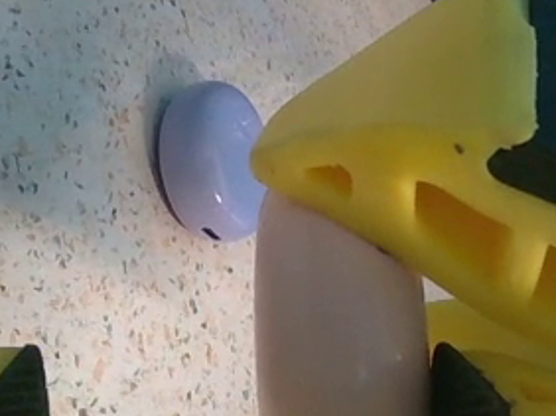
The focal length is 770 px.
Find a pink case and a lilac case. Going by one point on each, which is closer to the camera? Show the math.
Pink case: pixel (342, 365), depth ≈ 8.4 cm
Lilac case: pixel (208, 158), depth ≈ 21.8 cm
Compare the depths: 8.4 < 21.8
Answer: pink case
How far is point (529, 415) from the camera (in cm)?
7.1
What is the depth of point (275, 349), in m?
0.087
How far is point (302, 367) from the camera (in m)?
0.085
